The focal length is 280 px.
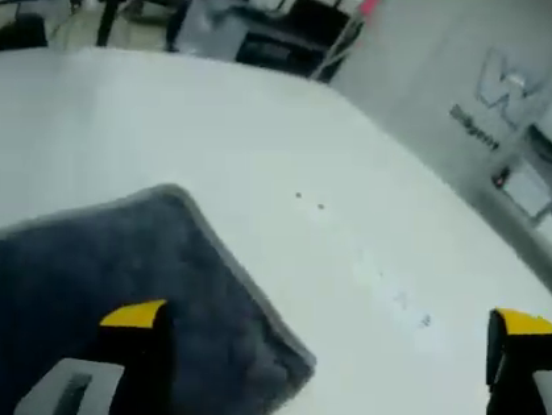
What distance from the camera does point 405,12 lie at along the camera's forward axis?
1825 mm

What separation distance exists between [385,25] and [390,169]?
217.3 centimetres

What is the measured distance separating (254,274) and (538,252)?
2585 millimetres

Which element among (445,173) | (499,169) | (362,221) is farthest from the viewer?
(445,173)

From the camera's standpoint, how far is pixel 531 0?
1.055 meters

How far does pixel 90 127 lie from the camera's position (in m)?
0.282

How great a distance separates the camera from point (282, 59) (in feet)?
7.036

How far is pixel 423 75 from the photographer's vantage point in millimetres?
1966

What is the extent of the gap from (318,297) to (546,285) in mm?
2694

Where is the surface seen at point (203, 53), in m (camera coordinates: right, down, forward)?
(-0.647, -1.237, 2.006)

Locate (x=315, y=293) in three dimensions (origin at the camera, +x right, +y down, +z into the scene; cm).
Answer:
(3.6, 8.3, 26.1)

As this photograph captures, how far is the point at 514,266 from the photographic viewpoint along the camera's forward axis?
20.64 inches

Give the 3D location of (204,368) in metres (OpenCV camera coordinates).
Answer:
(-0.047, 0.099, 0.149)

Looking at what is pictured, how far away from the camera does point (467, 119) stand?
184.8 cm

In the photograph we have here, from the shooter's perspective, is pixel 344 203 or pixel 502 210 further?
pixel 502 210

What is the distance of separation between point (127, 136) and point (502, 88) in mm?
2510

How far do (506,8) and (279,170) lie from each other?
257.6 centimetres

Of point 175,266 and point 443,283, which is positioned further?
point 443,283

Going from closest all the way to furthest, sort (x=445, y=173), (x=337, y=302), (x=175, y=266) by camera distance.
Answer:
(x=175, y=266), (x=337, y=302), (x=445, y=173)

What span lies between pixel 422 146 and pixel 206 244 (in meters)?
2.429

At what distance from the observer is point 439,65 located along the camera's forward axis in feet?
6.065

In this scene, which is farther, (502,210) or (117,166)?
(502,210)

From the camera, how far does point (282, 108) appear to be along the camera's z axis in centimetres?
57.1
